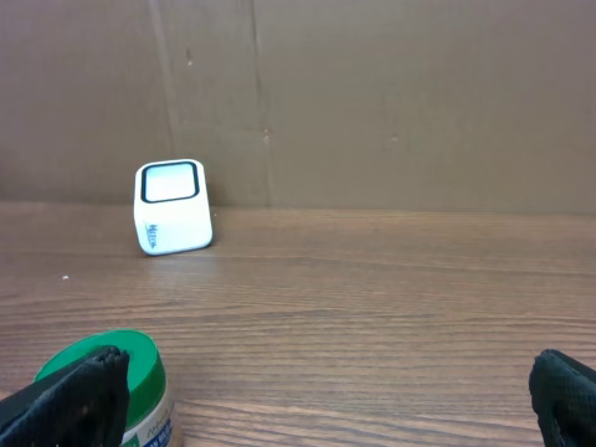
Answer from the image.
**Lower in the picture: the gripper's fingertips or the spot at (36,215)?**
The gripper's fingertips are lower in the picture.

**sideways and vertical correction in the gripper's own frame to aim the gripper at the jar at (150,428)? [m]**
Move the gripper 0.109 m to the left and 0.133 m down.

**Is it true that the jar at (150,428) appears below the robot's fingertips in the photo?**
Yes.

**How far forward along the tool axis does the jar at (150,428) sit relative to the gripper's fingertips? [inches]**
Looks like 3.4 in.

